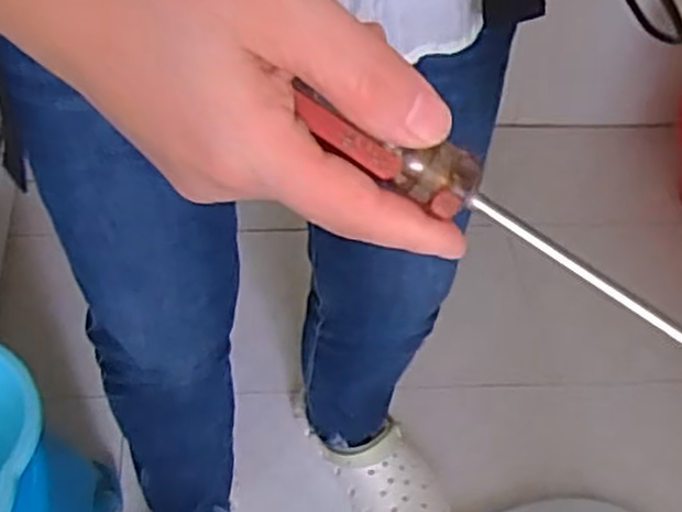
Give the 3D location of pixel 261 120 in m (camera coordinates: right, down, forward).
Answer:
(-0.021, -0.035, 0.212)

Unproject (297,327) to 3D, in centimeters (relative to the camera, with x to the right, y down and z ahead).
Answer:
(-6.6, 10.5, 117.3)

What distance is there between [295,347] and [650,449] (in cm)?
48.3

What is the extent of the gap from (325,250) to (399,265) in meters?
0.061

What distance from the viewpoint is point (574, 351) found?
1.168m

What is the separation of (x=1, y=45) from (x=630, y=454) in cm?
92.2

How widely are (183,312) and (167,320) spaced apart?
0.045 feet

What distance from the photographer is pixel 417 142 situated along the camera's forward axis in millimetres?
235

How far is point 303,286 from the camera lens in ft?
3.919

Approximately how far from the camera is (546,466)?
3.659 feet

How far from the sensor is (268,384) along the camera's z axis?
43.25 inches

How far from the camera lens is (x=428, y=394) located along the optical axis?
1190 mm

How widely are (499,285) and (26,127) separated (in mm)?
911

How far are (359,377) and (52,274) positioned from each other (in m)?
0.567

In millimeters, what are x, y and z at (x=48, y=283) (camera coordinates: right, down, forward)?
(-437, 42, 1174)

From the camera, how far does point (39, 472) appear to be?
2.345 feet

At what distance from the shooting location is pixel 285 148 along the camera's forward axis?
0.218 metres

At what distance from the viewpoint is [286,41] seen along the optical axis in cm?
20.9
